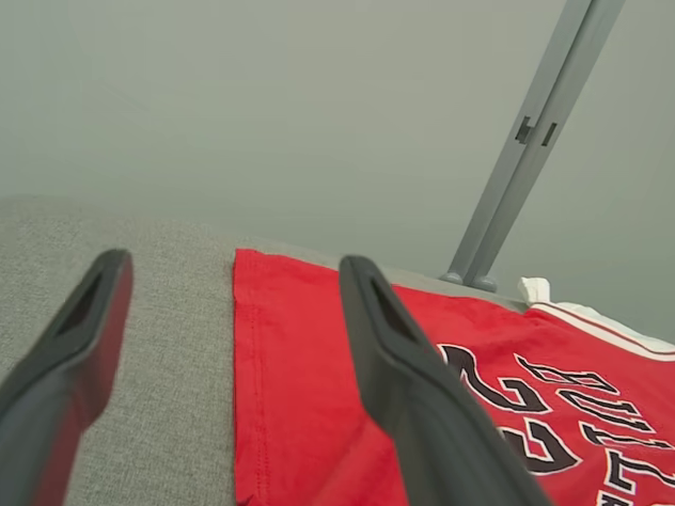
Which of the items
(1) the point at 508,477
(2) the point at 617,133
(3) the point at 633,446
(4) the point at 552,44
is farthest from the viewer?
(2) the point at 617,133

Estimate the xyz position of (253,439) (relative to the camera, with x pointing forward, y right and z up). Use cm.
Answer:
(26.1, -4.2, -9.4)

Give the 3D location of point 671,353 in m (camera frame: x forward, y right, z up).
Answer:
(0.499, 0.275, -0.085)

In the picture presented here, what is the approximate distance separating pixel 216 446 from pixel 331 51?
57.7 centimetres

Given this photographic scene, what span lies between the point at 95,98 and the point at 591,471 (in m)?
0.70

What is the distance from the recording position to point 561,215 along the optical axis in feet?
2.76

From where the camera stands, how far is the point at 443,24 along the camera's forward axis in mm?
699

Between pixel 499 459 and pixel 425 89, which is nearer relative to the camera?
pixel 499 459

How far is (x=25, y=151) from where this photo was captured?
0.71 m

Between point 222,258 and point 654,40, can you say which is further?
point 654,40

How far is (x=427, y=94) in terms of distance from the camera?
2.413 ft

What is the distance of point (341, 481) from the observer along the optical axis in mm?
236

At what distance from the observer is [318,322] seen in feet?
1.21

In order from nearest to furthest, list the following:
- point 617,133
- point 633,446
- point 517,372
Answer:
point 633,446 < point 517,372 < point 617,133

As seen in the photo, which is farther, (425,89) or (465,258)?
(465,258)

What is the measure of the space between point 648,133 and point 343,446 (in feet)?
2.33

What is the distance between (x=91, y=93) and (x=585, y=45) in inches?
26.13

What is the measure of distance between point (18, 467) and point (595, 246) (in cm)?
91.0

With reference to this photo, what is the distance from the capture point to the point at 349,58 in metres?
0.70

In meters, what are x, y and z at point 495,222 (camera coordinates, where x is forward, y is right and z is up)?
(0.834, 0.226, 0.045)

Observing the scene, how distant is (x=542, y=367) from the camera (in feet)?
1.35

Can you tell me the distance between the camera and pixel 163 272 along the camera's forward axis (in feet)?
1.22

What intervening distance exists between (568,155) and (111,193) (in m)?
0.66
